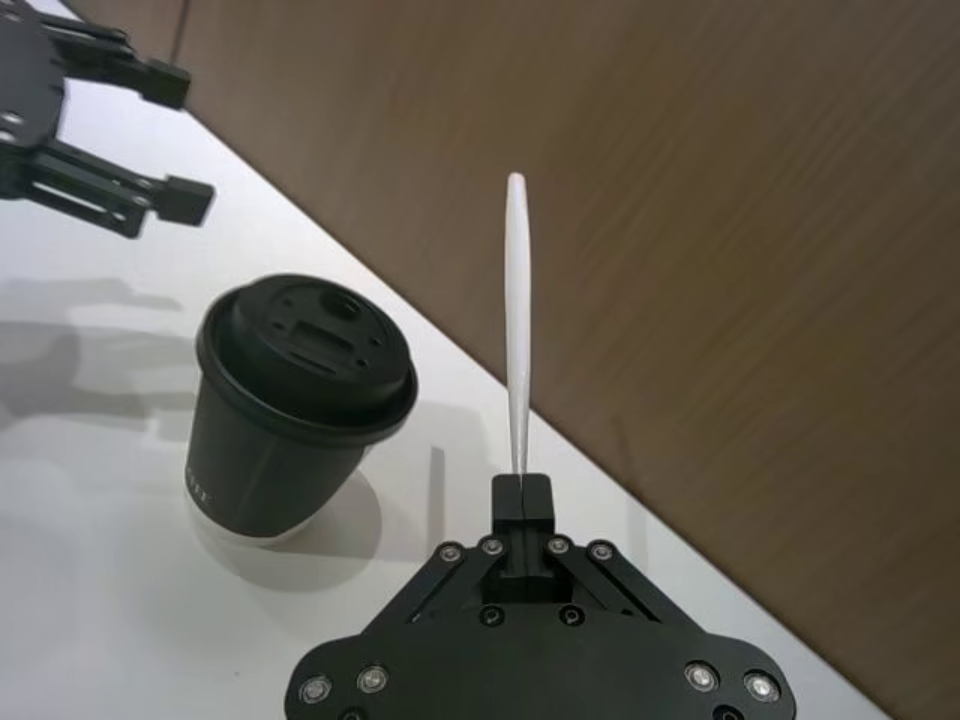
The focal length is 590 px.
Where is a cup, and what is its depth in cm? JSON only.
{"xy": [308, 383], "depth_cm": 21.3}
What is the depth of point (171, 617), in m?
0.230
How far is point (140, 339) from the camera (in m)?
0.331
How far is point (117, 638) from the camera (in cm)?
21.5
